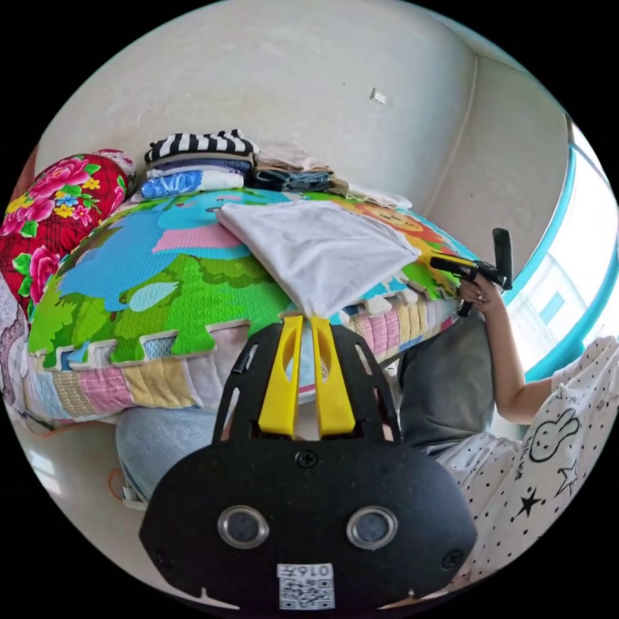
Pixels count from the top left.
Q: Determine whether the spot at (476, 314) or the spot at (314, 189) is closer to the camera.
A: The spot at (476, 314) sits closer.
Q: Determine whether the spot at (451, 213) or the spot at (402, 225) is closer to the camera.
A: The spot at (402, 225) sits closer.
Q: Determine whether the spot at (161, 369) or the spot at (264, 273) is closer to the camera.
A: The spot at (161, 369) sits closer.
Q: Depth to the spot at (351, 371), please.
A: The depth is 82 millimetres.
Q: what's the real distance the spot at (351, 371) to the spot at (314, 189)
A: Close to 894 millimetres.
